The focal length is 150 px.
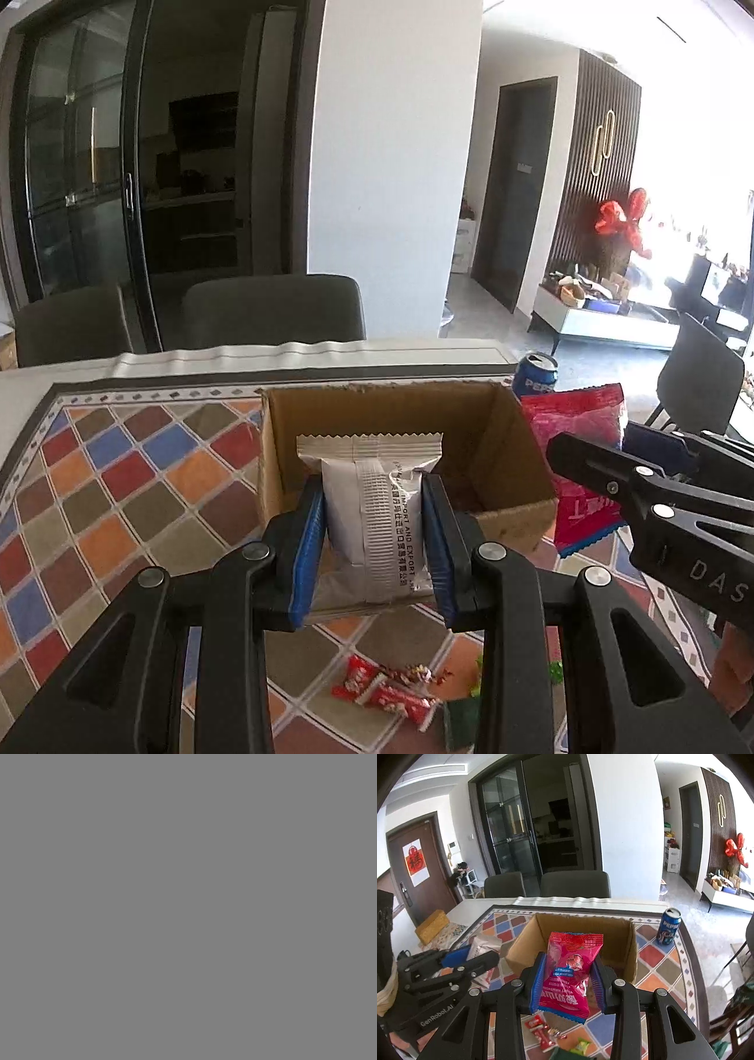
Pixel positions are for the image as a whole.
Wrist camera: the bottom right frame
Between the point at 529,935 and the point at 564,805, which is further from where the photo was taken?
the point at 564,805

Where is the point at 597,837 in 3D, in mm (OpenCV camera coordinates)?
(264, -699, 1135)

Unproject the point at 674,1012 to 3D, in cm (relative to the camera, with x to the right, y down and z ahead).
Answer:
(5.4, 4.9, 4.6)

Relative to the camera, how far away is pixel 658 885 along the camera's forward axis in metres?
1.21

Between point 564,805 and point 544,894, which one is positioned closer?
point 544,894

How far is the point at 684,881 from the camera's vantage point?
2.23 m

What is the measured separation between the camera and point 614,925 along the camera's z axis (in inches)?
11.66

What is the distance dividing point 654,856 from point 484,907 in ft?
4.66

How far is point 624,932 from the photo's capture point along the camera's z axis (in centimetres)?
29.8

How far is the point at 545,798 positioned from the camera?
8.627 feet

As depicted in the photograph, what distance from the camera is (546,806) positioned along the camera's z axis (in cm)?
275.6

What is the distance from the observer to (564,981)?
93 millimetres

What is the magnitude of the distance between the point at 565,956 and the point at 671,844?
3.67 m

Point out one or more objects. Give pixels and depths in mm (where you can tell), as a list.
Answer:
- green packet (582, 1044)
- blue Pepsi can (668, 928): 339 mm
- yellow-brown box (431, 926)
- pink-red snack bag (570, 973): 94 mm

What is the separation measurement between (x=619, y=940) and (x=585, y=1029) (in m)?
0.22

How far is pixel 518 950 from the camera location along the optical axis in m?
0.28

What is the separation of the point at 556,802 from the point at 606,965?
11.967 feet

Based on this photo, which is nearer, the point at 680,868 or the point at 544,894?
the point at 544,894
